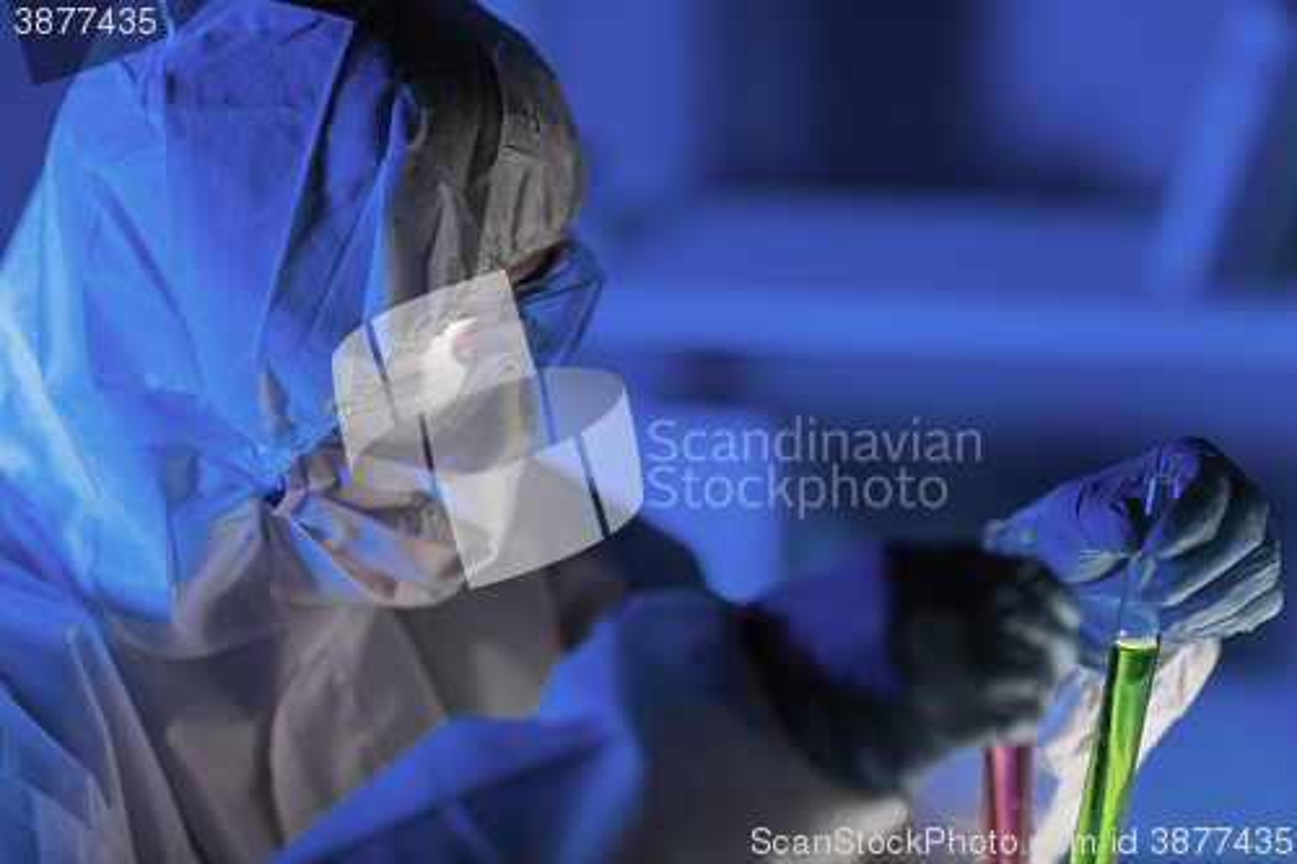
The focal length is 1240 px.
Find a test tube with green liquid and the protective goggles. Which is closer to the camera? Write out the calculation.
Test tube with green liquid: at (1124, 699), depth: about 54.4 cm
Protective goggles: at (546, 307), depth: about 63.7 cm
Depths: 54.4 < 63.7
Closer to the camera: test tube with green liquid
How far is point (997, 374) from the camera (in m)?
0.831
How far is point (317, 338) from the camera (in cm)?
54.9
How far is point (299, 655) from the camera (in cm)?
67.4
